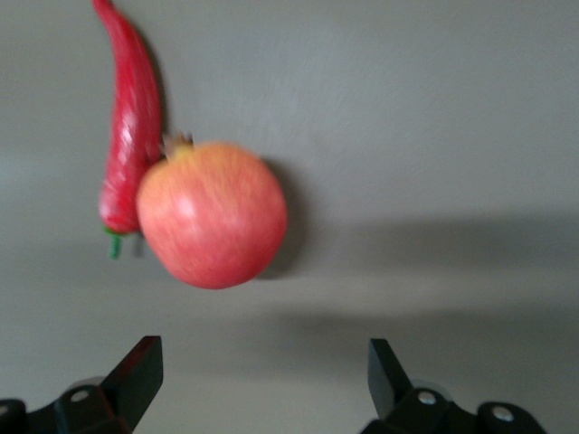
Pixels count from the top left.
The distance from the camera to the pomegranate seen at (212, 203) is 15.8 cm.
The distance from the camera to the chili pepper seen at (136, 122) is 21.5 cm.
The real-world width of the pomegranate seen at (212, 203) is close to 7.6 cm.
